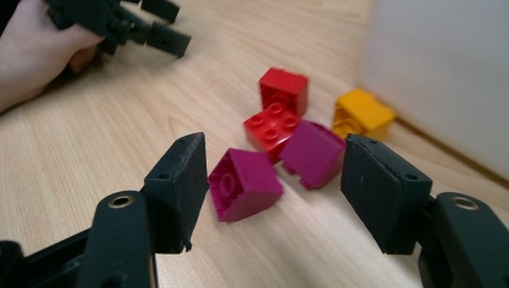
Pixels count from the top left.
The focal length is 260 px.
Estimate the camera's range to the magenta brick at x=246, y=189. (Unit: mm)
137 mm
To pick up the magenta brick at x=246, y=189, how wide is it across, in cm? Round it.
4 cm
